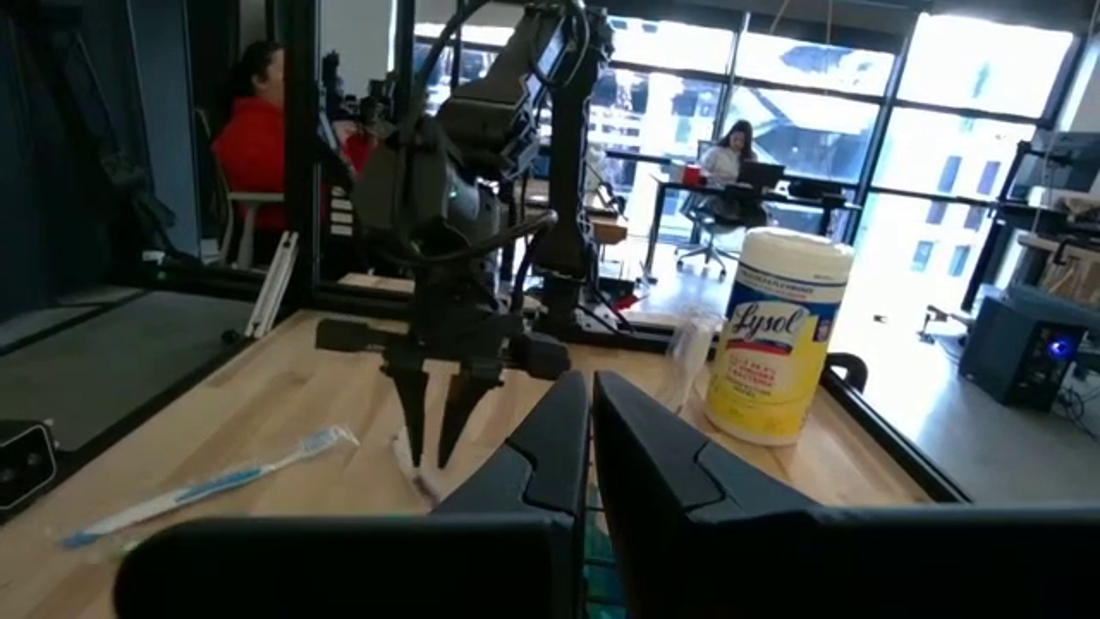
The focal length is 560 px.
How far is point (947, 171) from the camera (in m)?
3.800
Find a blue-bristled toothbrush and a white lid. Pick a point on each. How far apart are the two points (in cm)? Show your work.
Blue-bristled toothbrush: at (322, 441), depth ≈ 48.3 cm
White lid: at (784, 251), depth ≈ 52.2 cm
Difference across the image ≈ 45.1 cm
Depth difference = 52.2 − 48.3 = 3.9 cm
Distance = √(difference across the image² + depth difference²) = √(45.1² + 3.9²) = 45.3 cm
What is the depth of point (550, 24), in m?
0.455
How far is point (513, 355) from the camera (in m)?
0.424
